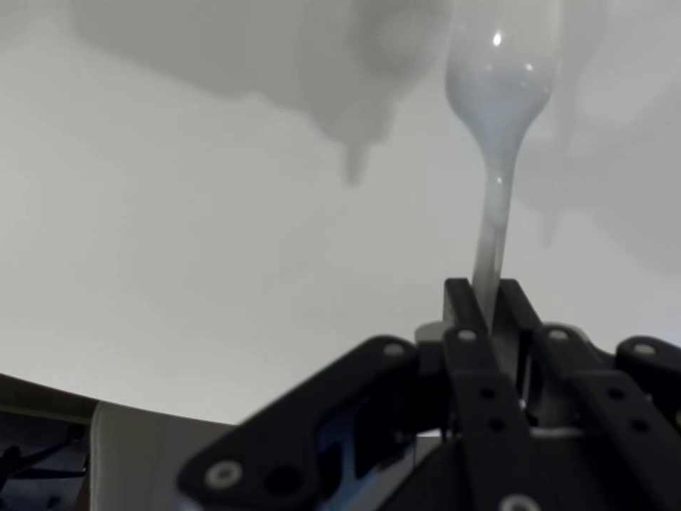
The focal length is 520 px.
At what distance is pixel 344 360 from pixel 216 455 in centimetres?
3.6

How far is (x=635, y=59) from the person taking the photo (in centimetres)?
20.6

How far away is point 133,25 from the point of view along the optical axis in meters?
0.220

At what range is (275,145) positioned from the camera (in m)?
0.258

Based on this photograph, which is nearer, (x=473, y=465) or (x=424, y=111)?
(x=473, y=465)

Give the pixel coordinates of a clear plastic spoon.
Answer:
[497, 135]

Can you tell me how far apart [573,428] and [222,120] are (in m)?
0.206

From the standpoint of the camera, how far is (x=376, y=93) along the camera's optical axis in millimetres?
230

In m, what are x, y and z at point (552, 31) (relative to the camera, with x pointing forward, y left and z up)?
(0.157, -0.066, 0.070)

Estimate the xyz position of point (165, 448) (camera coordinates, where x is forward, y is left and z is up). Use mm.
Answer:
(843, 272, -303)

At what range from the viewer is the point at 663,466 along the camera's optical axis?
0.239 ft

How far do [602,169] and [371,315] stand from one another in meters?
0.178

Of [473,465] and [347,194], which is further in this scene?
[347,194]

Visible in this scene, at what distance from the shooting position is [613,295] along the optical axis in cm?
32.7

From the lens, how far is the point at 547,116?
0.231 meters

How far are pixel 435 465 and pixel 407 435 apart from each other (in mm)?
36

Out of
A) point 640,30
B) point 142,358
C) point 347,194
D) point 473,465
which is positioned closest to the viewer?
point 473,465

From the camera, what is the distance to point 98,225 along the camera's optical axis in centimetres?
31.6
